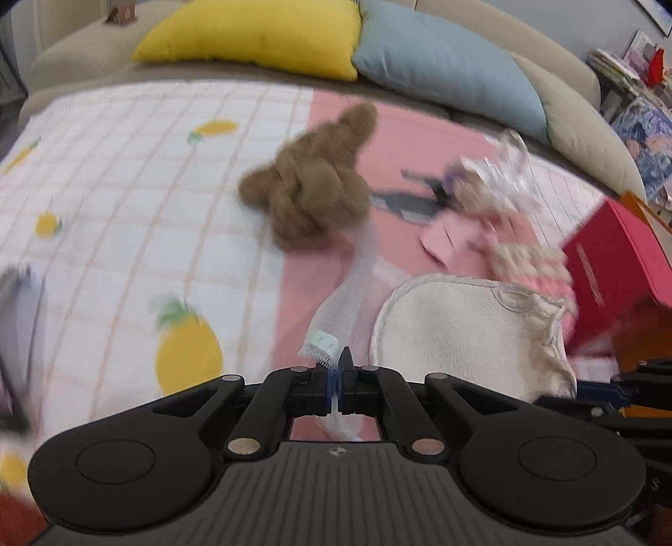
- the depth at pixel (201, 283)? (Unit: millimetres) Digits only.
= 216
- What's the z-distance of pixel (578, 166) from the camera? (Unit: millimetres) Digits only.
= 507
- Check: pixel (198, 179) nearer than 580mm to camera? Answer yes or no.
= yes
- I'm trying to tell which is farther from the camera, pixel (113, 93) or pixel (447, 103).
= pixel (447, 103)
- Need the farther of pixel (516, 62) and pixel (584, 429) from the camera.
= pixel (516, 62)
